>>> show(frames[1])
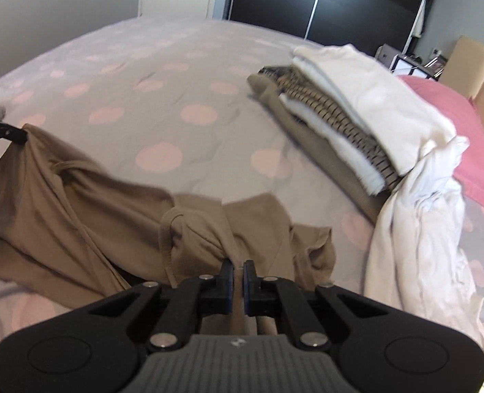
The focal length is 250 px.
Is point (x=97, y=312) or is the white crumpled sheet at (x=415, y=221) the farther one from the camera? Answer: the white crumpled sheet at (x=415, y=221)
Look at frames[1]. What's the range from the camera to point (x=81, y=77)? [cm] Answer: roughly 55.0 cm
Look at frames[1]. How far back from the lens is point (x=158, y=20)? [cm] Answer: roughly 114.4 cm
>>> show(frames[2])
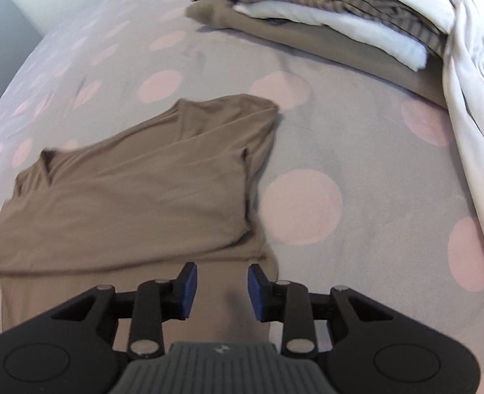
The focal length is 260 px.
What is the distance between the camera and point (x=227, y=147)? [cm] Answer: roughly 26.9 cm
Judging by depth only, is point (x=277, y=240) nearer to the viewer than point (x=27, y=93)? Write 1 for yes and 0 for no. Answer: 1
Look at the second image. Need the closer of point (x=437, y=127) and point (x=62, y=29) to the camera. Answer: point (x=437, y=127)
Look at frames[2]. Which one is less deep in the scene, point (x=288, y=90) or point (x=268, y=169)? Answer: point (x=268, y=169)
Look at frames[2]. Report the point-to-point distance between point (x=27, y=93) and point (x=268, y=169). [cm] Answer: roughly 80.9 cm
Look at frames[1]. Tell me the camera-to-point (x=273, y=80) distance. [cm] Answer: roughly 53.2 cm
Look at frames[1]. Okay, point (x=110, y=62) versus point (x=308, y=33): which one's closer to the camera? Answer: point (x=110, y=62)
